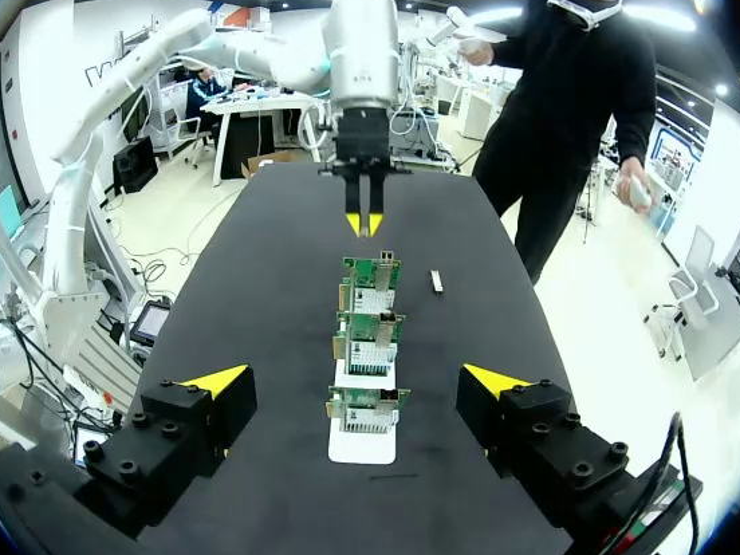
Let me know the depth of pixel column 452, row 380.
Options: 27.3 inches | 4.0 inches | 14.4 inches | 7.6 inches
14.4 inches
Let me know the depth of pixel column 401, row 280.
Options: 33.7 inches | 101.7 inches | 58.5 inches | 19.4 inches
19.4 inches
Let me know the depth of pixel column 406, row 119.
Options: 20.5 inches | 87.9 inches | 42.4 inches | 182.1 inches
87.9 inches
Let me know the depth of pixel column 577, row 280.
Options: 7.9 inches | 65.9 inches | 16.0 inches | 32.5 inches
65.9 inches
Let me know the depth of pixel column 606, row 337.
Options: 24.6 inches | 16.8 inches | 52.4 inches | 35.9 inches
52.4 inches
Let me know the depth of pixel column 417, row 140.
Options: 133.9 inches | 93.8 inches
93.8 inches
